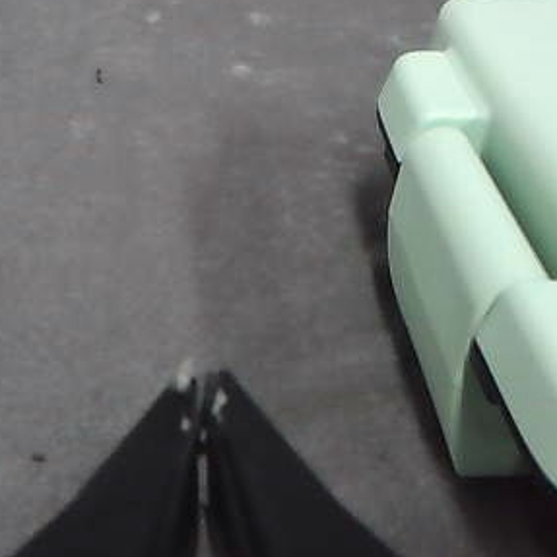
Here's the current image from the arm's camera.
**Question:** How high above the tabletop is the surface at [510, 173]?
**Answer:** Relative to the tabletop, the height of the surface at [510, 173] is 7.4 centimetres.

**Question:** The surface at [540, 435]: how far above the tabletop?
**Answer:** The surface at [540, 435] is 6.7 centimetres above the tabletop.

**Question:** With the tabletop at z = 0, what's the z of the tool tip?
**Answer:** The fingertips are 11.6 centimetres off the tabletop.

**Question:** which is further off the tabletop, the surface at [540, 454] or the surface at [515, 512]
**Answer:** The one that's higher is the surface at [540, 454].

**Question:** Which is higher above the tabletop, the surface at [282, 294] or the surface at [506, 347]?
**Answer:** The one that's higher is the surface at [506, 347].

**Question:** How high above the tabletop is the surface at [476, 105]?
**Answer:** Relative to the tabletop, the height of the surface at [476, 105] is 7.9 centimetres.

